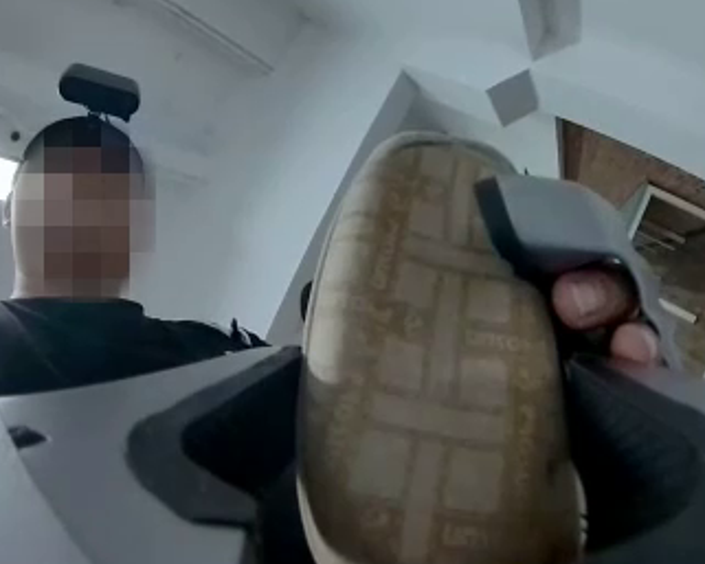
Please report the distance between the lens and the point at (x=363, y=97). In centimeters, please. About 156.0 centimeters from the camera.
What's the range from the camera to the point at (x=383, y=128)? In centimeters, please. The camera is 162.1 centimeters from the point at (x=383, y=128).
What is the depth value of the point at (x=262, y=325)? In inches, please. 80.9 inches, roughly.
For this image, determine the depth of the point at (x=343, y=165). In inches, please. The point at (x=343, y=165) sits about 65.0 inches away.
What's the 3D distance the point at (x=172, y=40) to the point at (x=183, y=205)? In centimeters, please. 125.6 centimeters or so.
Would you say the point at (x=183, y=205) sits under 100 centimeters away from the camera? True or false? False.
